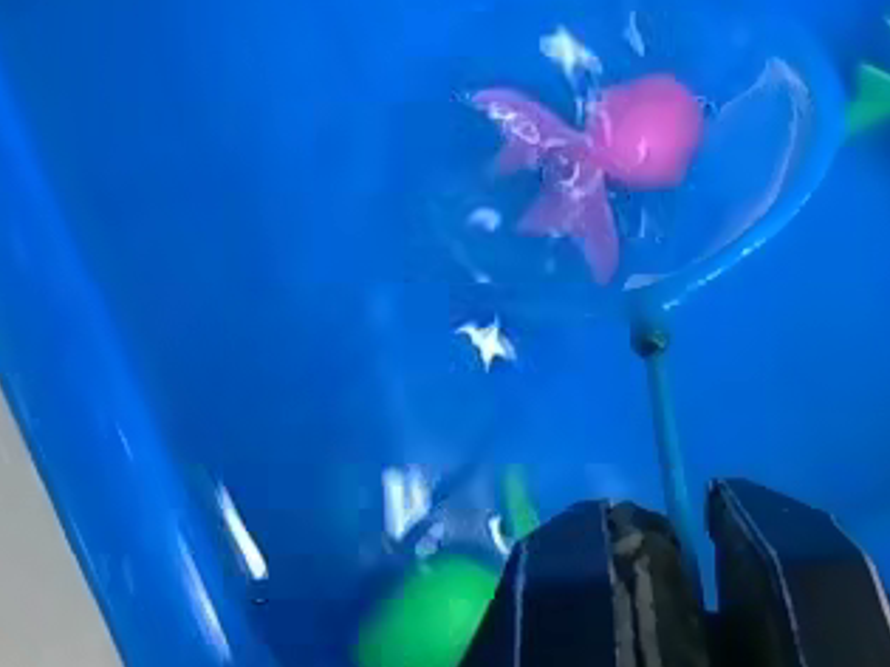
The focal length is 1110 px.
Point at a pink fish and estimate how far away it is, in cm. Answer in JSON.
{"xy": [645, 122], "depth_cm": 17.6}
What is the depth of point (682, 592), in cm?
7.8
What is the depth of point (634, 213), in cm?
17.8
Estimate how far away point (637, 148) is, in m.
0.17
